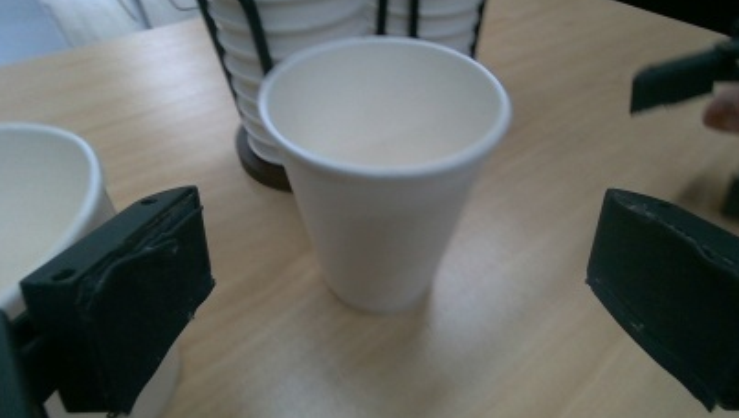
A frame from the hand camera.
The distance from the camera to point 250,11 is 18.1 cm.
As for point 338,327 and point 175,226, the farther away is point 338,327.
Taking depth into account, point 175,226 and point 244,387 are 12.7 cm apart.
